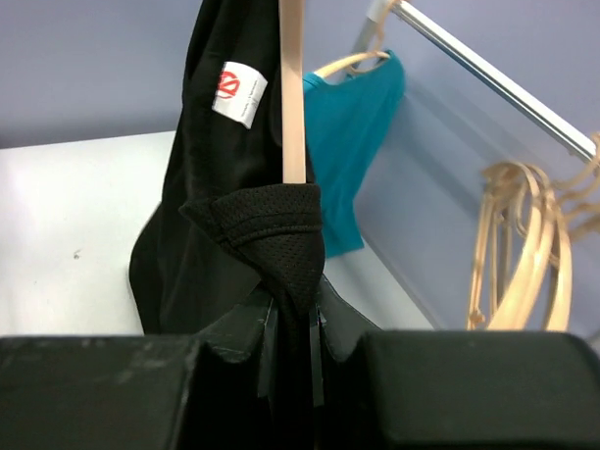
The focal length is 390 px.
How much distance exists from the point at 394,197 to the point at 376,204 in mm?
54

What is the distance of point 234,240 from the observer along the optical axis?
4.35 inches

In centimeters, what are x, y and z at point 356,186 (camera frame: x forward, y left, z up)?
(84.8, -12.3, 8.4)

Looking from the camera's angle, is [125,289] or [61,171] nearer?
[125,289]

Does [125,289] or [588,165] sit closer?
[588,165]

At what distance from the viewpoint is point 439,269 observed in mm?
791

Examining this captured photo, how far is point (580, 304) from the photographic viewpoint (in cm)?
60.4

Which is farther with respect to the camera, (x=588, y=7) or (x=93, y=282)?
(x=93, y=282)

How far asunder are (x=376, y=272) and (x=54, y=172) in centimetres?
68.2

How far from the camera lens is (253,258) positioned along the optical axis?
0.109 m

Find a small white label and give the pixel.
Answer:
[239,93]

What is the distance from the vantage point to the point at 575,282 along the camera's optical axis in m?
0.600

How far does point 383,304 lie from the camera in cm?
79.4

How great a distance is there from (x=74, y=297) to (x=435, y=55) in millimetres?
732

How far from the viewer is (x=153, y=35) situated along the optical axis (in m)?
0.758

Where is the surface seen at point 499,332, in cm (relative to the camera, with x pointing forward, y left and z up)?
(3.5, -1.8, -1.0)

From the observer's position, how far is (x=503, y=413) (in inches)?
1.18

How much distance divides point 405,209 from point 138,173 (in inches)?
22.29
